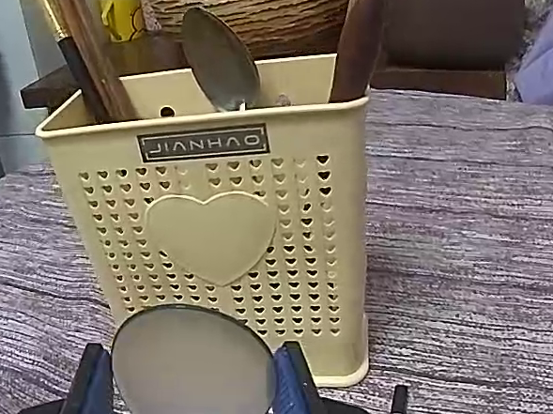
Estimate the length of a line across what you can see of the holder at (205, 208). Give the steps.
Actual size ≈ 13.0 cm
Edges: (74, 220), (364, 220)
Size in the image = 364 − 74 = 290 px
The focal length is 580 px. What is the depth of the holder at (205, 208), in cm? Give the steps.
Distance from the camera = focal length × actual size ÷ size in the image = 580 × 13.0 ÷ 290 = 26.0 cm
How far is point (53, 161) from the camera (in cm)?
24.9
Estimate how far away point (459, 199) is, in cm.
41.0
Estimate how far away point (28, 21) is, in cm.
99.7
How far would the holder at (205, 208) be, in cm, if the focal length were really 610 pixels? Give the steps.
Distance from the camera = focal length × actual size ÷ size in the image = 610 × 13.0 ÷ 290 = 27.3 cm
